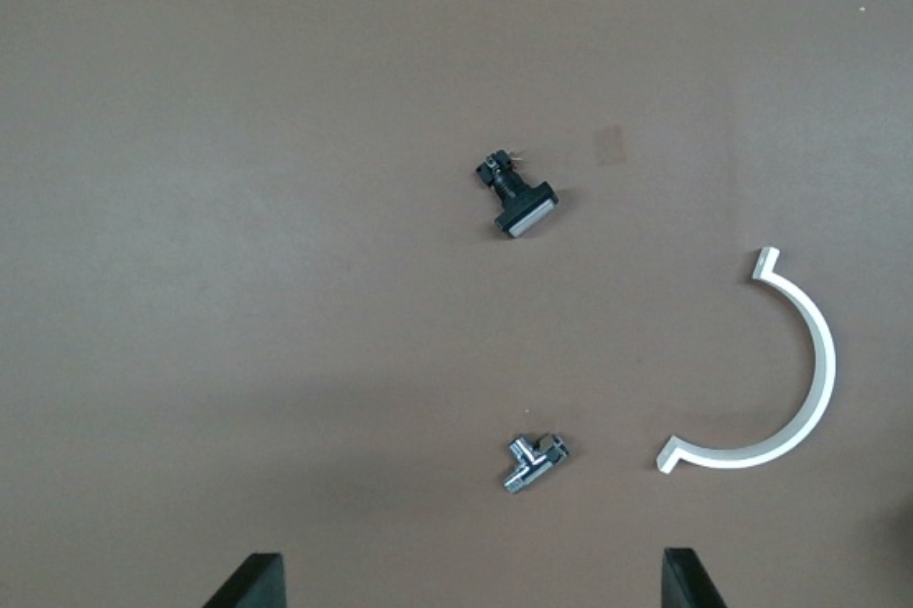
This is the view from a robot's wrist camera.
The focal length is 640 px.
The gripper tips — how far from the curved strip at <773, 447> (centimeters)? 39.8 centimeters
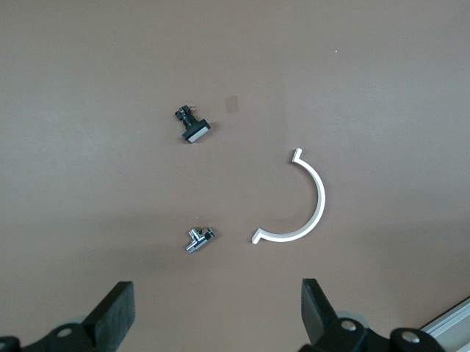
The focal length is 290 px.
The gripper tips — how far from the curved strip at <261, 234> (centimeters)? 37.3 centimeters
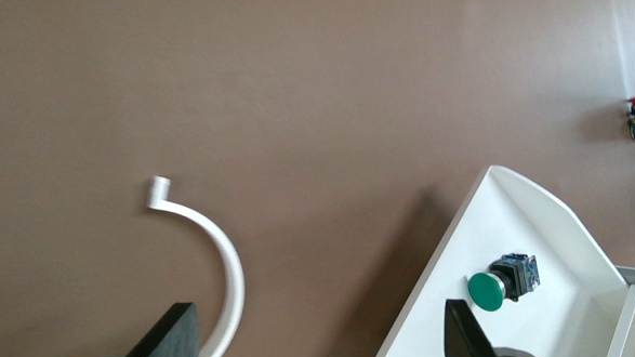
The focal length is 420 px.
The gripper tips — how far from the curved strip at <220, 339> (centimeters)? 23.2 centimeters
